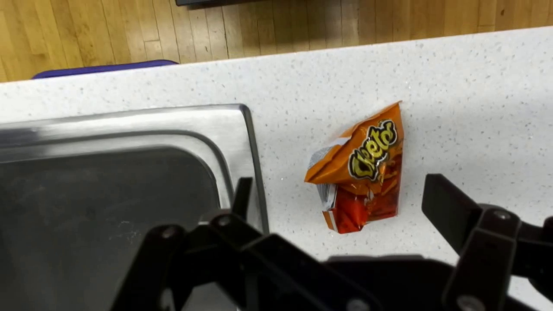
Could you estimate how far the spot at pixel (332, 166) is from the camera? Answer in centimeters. 26.6 centimeters.
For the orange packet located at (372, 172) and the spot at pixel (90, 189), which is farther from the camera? The spot at pixel (90, 189).
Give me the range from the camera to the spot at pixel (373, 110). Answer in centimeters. 31.1 centimeters.
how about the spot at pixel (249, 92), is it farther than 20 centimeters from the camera Yes.
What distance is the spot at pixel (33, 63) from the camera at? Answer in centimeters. 114.3 centimeters.
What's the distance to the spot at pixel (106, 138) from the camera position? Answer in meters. 0.323 meters.
